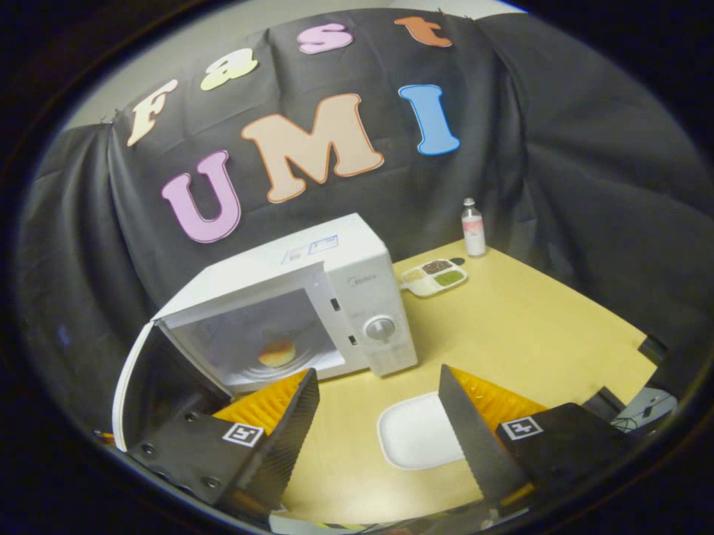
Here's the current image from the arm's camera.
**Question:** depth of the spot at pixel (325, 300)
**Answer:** About 330 mm

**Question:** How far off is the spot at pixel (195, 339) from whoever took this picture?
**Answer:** About 346 mm

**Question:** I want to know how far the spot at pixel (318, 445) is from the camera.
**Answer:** About 271 mm

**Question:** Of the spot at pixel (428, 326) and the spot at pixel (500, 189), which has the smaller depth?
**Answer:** The spot at pixel (428, 326)

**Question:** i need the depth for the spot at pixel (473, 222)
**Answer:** About 588 mm

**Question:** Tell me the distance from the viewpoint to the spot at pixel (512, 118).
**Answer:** About 566 mm

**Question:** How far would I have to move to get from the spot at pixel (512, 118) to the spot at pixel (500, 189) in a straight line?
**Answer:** About 348 mm

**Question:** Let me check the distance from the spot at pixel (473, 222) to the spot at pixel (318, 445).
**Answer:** About 680 mm

